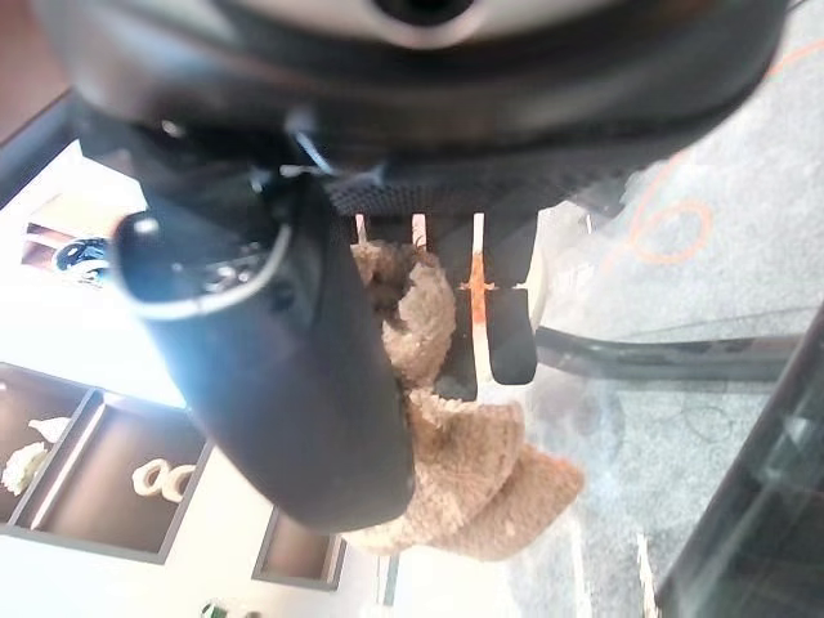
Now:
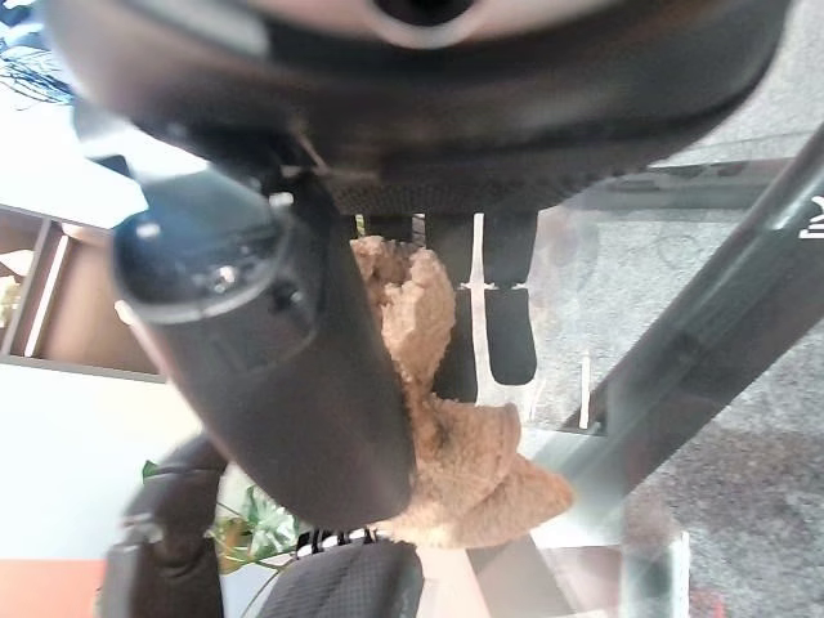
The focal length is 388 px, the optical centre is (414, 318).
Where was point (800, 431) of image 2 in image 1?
out of view
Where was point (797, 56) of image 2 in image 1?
[774, 241]
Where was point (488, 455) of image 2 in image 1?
moved
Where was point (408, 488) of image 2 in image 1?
moved
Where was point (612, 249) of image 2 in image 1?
[637, 418]
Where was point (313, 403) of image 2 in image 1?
on the gripper
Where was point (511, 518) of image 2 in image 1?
moved
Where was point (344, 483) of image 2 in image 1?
on the gripper
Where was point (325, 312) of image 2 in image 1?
on the gripper
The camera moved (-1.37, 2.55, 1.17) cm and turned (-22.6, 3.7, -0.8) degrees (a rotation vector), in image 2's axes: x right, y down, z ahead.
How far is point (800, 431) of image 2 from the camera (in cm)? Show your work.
Match in image 1: out of view, so can't triangulate
Estimated depth ~ 40.3 cm
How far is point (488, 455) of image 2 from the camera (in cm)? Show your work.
Match in image 1: it moved, so can't triangulate
Estimated depth ~ 8.3 cm
